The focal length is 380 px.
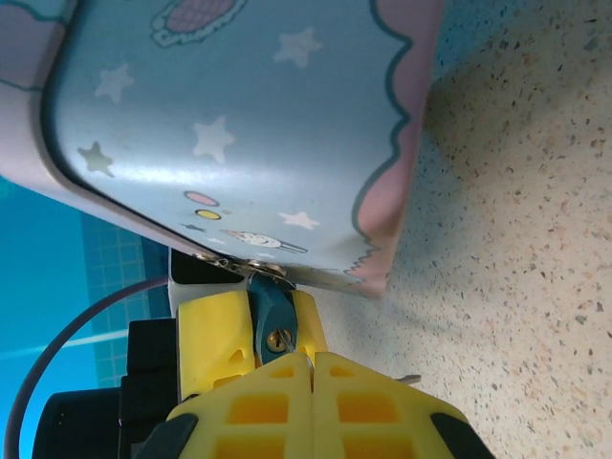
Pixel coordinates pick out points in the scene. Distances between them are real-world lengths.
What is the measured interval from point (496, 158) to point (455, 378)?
134 mm

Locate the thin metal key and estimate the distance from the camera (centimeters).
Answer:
(287, 342), 11.7 centimeters

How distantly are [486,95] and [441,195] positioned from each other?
0.062m

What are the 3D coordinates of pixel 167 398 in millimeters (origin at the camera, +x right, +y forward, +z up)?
(-63, 169, -75)

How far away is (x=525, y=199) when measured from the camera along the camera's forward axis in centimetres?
15.5

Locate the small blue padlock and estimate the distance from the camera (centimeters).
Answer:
[270,313], 11.4 centimeters

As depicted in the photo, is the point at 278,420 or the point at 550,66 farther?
the point at 550,66

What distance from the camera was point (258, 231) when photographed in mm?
89

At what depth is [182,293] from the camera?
197 millimetres

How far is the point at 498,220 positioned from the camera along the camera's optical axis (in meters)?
0.172

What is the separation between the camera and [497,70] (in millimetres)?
160

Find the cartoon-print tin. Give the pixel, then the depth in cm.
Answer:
(240, 124), 5.7 cm

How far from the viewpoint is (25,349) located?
0.705m

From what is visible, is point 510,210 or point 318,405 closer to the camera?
point 318,405

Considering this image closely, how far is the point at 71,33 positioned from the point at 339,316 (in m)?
0.429

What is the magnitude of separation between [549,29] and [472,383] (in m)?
0.175

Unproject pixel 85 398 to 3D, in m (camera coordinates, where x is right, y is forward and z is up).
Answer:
(-0.132, 0.220, -0.098)

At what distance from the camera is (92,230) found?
2.495ft

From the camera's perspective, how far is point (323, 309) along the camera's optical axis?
1.781ft

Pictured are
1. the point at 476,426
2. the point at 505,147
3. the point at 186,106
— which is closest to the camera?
the point at 186,106
